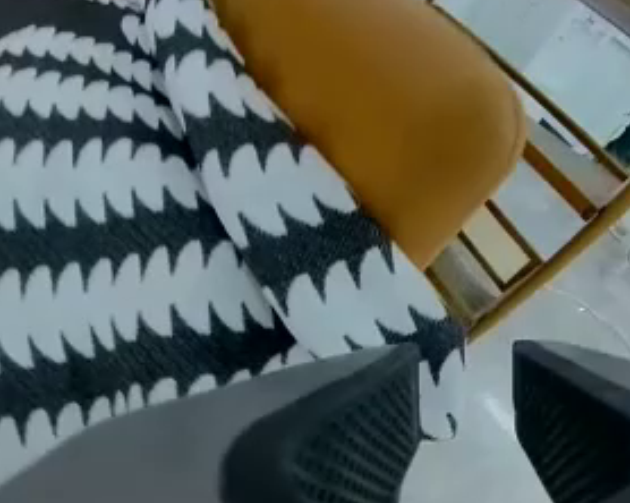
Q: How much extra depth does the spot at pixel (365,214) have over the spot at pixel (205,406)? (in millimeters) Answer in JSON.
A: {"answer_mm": 79}
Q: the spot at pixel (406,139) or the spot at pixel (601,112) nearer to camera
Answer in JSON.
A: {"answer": "spot at pixel (406,139)"}
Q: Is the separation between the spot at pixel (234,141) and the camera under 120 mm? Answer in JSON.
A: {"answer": false}
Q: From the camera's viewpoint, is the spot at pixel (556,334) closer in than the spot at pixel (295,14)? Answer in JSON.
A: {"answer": false}
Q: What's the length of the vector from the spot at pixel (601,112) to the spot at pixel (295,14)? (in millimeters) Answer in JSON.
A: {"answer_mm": 1658}
